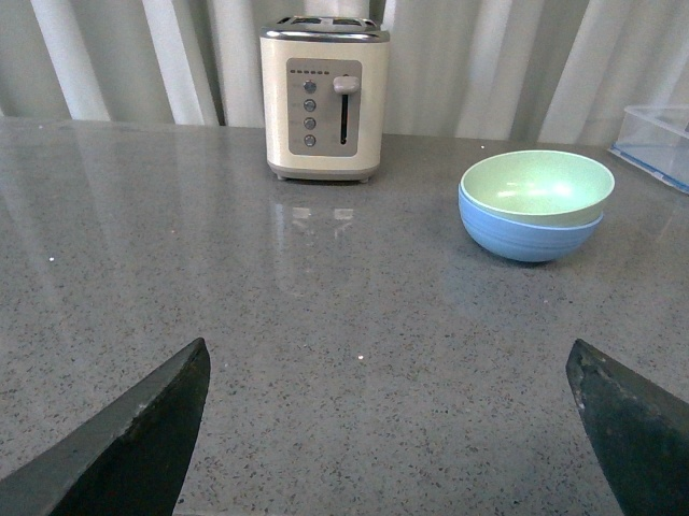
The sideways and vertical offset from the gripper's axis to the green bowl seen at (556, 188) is 216 millimetres right and 87 millimetres down.
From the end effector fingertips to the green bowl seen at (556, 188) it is 424 millimetres.
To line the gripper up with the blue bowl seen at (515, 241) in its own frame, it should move 144 millimetres right and 104 millimetres down.
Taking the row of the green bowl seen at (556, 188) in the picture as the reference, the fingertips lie below it.
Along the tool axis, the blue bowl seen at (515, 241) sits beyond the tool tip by 263 millimetres.
